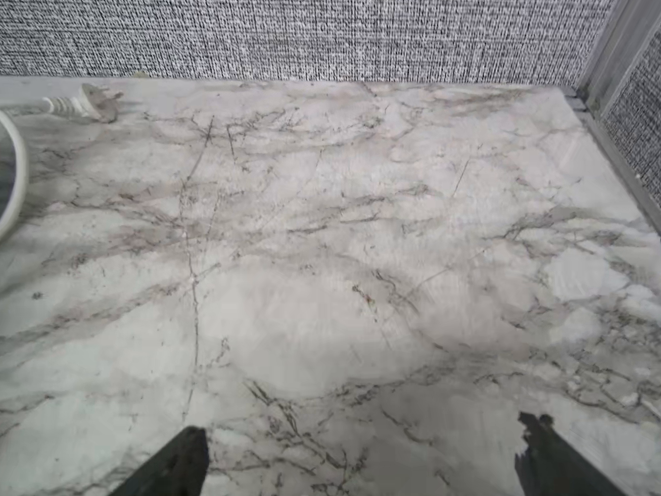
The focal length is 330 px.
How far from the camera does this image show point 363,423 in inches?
7.01

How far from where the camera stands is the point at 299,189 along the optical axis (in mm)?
296

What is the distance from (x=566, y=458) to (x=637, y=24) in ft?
1.41

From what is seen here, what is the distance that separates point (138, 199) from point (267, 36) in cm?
21.6

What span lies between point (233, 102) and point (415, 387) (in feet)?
1.14

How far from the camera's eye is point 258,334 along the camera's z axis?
216mm

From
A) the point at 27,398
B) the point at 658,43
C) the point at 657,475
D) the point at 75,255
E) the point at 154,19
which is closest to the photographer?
the point at 657,475

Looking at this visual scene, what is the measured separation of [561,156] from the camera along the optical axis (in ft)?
0.99

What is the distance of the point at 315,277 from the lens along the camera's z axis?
23.8cm

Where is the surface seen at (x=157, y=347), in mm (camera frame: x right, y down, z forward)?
(-105, 58, 217)

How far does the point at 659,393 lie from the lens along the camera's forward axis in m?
0.17

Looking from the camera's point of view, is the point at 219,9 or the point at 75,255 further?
the point at 219,9

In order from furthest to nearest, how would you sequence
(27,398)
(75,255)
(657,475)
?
1. (75,255)
2. (27,398)
3. (657,475)

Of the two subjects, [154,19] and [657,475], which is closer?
[657,475]

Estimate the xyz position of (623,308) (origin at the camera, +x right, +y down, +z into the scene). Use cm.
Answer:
(20.0, 3.9, 20.3)

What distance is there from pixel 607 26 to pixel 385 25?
0.24m

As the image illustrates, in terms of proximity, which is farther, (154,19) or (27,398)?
(154,19)

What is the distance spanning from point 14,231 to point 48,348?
11.9 centimetres

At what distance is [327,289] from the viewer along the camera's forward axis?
0.759 ft

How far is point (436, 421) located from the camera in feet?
0.57

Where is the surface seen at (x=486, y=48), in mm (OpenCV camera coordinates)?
(175, -206, 358)

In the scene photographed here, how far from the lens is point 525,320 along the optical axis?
0.671ft

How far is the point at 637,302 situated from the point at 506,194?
121 mm
